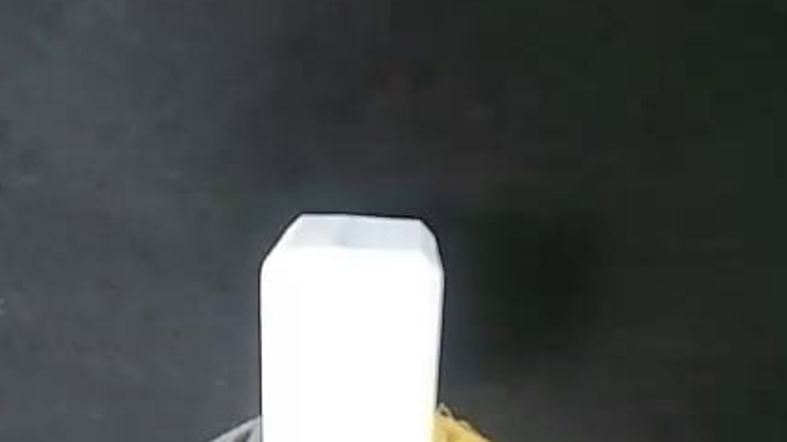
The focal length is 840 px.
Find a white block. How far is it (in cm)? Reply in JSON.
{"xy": [351, 284], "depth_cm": 9.9}
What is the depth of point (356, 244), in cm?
10.2
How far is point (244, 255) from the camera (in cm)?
13.5
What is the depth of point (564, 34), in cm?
12.0
